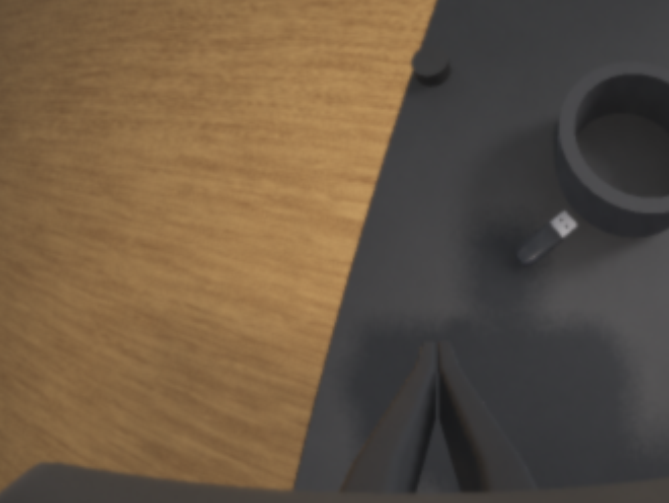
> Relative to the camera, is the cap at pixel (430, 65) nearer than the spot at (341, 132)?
yes
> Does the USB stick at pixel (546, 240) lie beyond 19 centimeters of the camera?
yes
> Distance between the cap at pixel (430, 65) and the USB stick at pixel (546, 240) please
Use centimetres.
about 14 centimeters
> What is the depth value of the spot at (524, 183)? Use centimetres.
about 30 centimeters
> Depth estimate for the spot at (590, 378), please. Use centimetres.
about 26 centimeters
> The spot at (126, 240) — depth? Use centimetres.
about 160 centimeters
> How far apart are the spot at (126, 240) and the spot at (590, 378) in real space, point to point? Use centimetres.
about 157 centimeters
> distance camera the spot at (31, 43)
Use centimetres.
about 220 centimeters
